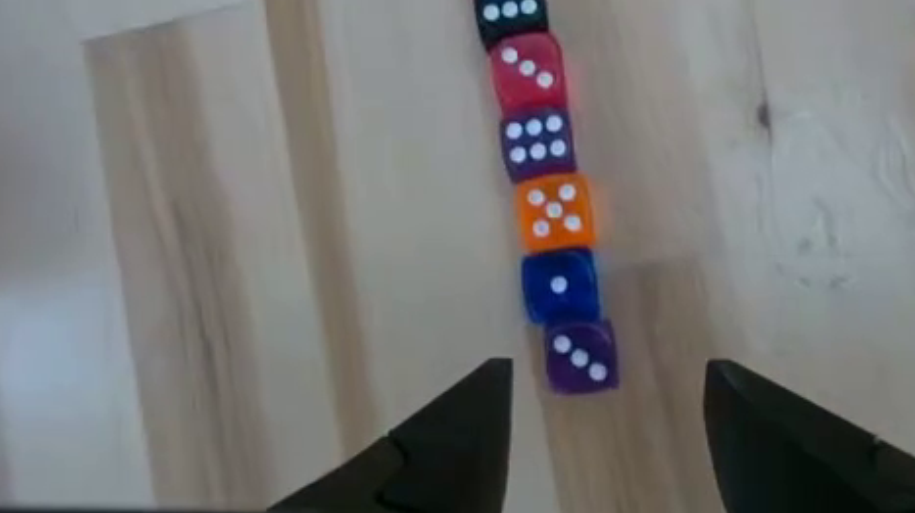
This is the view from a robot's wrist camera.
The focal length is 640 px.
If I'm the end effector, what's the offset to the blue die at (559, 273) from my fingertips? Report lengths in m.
0.009 to the left, 0.014 up and 0.016 forward
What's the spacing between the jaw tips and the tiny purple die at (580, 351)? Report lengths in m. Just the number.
0.011
